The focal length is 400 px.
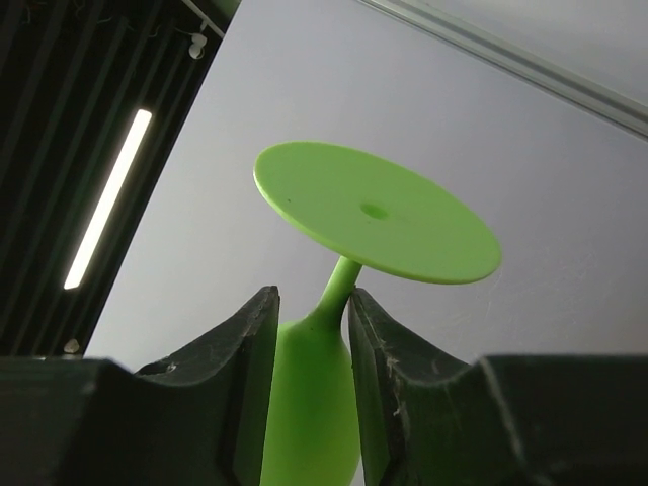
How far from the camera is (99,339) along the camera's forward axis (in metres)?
0.84

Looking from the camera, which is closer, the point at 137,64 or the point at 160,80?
the point at 137,64

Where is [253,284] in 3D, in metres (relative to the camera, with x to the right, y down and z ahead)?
(-0.122, 0.068, 0.746)

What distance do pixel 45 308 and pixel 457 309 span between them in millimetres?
2492

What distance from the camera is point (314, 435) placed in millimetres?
147

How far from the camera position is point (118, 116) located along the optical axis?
2.14 meters

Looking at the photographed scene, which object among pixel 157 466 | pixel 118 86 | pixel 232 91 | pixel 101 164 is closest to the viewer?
pixel 157 466

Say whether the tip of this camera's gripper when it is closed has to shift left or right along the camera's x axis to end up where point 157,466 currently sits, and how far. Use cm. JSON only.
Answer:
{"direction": "left", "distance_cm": 1.6}

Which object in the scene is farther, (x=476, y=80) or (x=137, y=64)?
(x=137, y=64)

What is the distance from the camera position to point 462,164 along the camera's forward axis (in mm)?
648

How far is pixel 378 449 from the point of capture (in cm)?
7.0

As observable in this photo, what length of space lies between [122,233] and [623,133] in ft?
8.68

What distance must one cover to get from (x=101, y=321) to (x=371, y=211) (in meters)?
0.87

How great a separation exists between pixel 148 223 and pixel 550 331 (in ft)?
2.47

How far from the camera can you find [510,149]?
2.066 ft

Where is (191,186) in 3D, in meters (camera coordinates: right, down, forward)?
(-0.241, -0.116, 0.756)

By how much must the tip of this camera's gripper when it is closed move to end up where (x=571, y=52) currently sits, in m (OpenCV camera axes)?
(0.342, -0.281, 0.379)

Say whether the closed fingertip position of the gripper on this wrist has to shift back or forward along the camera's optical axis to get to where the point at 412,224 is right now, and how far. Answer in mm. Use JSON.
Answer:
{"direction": "back", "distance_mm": 29}

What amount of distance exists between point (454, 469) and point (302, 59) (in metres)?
0.73

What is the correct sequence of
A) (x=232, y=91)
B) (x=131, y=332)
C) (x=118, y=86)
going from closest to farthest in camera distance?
(x=232, y=91) < (x=131, y=332) < (x=118, y=86)

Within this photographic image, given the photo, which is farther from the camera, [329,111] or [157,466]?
[329,111]

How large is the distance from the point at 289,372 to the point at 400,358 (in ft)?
0.24

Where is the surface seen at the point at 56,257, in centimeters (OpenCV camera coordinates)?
(-147.9, 5.7, 222.1)

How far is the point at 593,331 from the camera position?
2.059ft

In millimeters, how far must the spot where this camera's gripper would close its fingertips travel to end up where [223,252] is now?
630

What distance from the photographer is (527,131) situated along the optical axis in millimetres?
622

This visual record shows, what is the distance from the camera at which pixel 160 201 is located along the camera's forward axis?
775 mm
